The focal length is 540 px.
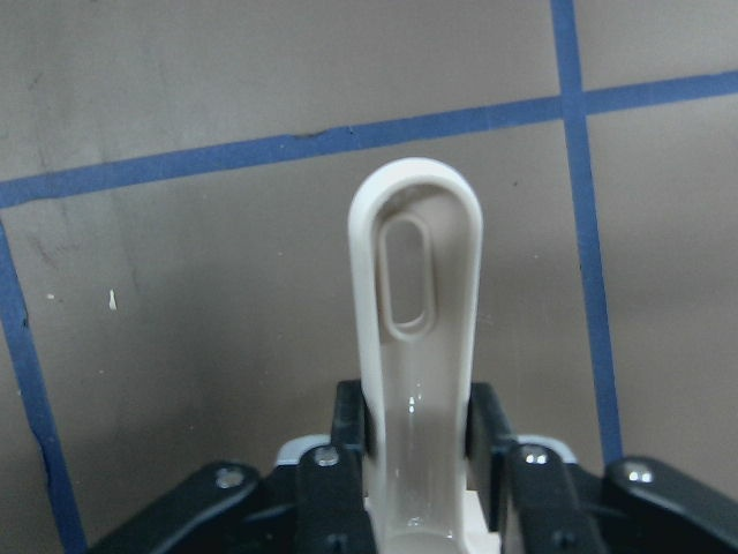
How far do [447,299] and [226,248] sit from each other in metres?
0.10

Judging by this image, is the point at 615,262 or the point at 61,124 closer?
the point at 61,124

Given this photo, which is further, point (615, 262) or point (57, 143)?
point (615, 262)

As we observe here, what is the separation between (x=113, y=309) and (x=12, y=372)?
1.86 inches

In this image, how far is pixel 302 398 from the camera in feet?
0.74

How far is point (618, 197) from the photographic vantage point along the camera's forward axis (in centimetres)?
23.1

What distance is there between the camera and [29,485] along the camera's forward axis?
0.721 ft

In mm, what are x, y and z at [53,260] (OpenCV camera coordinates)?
(-127, -6, 211)

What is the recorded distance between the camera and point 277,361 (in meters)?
0.22

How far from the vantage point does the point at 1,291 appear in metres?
0.21

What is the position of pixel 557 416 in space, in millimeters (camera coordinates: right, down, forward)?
(80, 62, 239)

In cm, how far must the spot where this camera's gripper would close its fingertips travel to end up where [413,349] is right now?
1.7

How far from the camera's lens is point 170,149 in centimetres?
21.1

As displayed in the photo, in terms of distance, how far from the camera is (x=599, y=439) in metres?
0.24

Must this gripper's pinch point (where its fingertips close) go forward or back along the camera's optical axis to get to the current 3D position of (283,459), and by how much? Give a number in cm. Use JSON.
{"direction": "back", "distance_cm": 3.7}

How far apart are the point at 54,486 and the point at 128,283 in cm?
9.0

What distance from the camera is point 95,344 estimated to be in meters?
0.22

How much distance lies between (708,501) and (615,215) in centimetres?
16.0

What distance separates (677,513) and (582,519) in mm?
22

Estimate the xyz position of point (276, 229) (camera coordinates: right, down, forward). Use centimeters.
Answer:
(-4.1, -1.9, 21.8)

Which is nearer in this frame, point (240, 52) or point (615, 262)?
point (240, 52)

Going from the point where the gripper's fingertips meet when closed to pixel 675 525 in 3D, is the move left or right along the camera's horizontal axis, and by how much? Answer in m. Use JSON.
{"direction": "right", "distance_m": 0.040}

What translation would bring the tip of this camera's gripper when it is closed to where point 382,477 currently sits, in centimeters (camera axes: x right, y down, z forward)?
(-1.0, 2.3, 0.5)

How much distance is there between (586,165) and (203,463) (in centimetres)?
20.4

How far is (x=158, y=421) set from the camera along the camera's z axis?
0.729 ft
